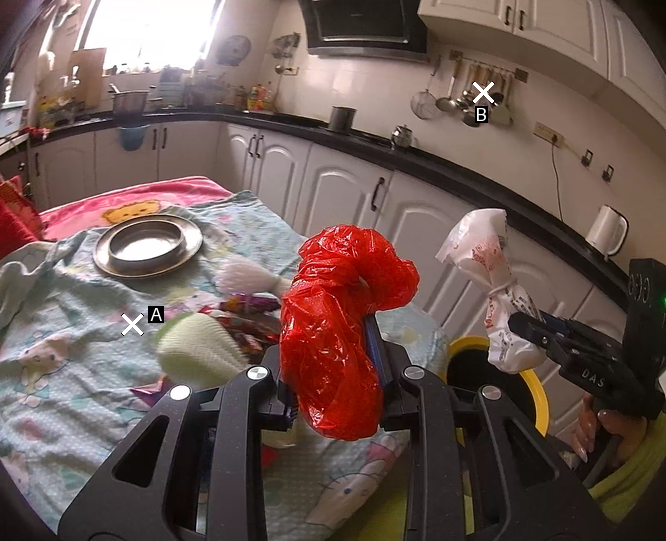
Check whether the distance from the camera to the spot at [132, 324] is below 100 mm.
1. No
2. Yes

1

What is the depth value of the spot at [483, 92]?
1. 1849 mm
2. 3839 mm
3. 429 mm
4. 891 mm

4

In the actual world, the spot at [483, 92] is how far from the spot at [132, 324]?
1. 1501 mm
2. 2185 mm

1

